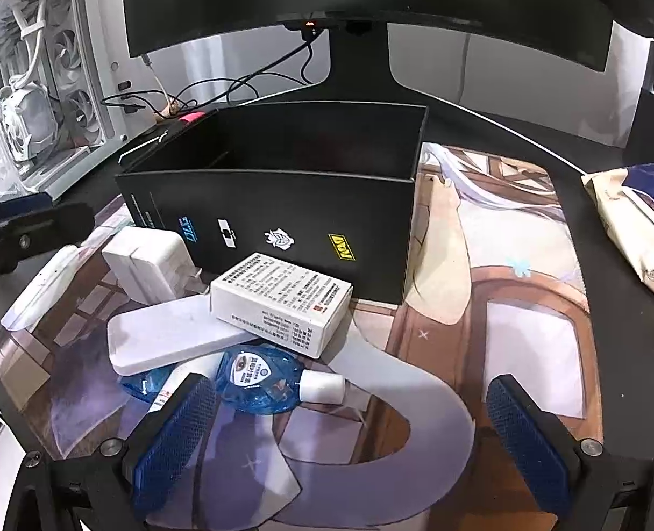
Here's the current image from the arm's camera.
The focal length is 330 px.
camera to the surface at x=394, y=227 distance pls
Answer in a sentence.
The camera is 0.137 metres from the surface at x=394, y=227.
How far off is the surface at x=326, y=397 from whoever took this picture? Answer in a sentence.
It's roughly 0.127 metres from the lens.
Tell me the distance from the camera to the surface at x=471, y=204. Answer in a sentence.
The surface at x=471, y=204 sits about 0.235 metres away.
